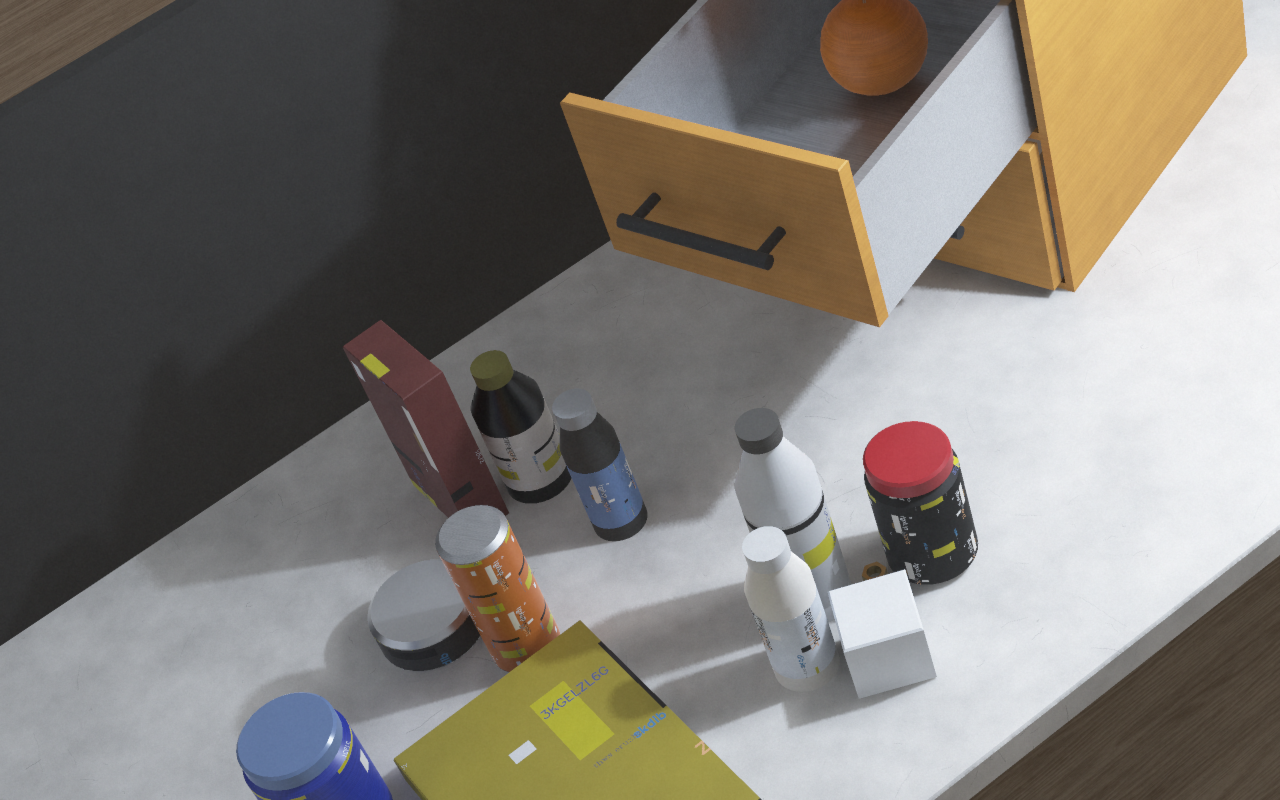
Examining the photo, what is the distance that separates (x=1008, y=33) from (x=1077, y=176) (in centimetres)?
16.5

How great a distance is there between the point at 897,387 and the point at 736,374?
13.6cm

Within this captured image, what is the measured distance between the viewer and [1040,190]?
1.59 m

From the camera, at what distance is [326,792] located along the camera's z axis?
1405 millimetres

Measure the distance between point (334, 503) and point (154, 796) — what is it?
11.29 inches

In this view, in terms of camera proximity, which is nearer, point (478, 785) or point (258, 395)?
point (478, 785)

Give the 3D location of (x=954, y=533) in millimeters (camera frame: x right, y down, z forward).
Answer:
(217, 92, 1460)

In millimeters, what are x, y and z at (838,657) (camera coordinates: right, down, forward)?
(138, 179, 1468)

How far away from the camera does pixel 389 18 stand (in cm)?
176.3

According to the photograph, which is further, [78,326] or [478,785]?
[78,326]

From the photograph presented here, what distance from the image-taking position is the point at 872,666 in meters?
1.42

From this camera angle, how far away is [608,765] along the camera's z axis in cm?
142.7

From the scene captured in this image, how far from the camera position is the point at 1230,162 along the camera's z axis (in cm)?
171.5

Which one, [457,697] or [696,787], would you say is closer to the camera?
[696,787]

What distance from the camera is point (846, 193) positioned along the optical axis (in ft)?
4.51

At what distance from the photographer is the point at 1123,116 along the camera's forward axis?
5.389 feet

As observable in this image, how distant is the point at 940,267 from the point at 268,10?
0.58 meters
